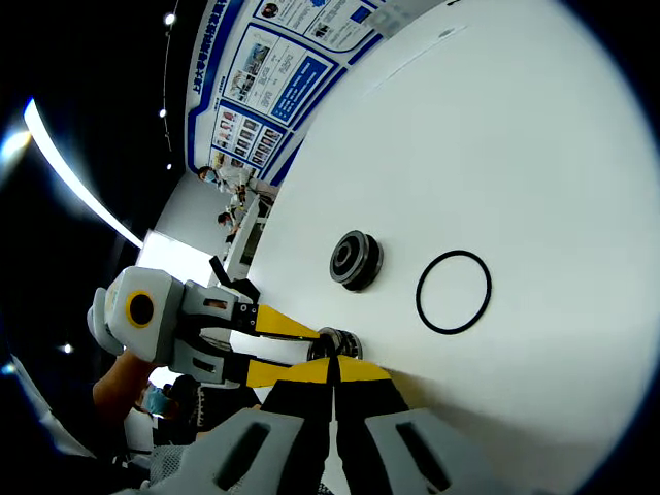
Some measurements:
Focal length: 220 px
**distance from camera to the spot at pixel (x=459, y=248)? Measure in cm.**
10.2 centimeters

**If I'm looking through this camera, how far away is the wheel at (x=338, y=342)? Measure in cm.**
12.8 centimeters

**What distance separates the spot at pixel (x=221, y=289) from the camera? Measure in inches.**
6.2 inches

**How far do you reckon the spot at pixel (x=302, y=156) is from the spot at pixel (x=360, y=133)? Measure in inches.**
15.2 inches

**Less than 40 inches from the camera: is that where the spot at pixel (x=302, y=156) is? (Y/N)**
Y

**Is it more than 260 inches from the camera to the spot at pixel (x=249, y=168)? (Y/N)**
N

